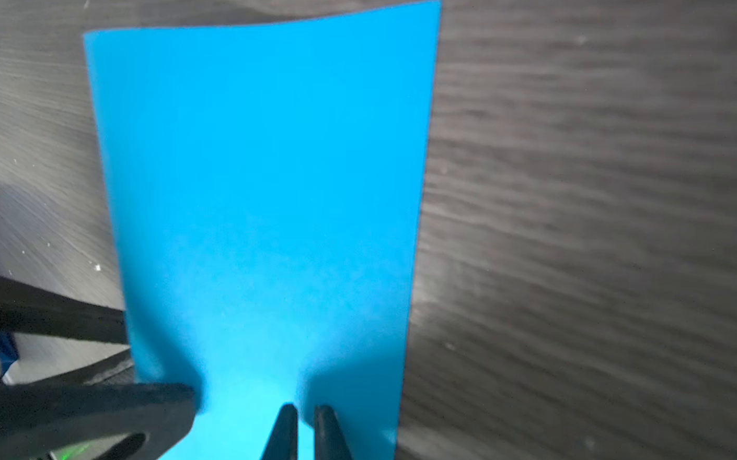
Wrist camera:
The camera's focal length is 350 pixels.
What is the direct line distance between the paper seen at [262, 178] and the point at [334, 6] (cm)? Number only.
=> 3.7
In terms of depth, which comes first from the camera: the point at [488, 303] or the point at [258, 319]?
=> point at [488, 303]
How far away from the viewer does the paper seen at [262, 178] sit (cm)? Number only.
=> 8.0
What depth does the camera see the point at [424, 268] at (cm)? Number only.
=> 7.2
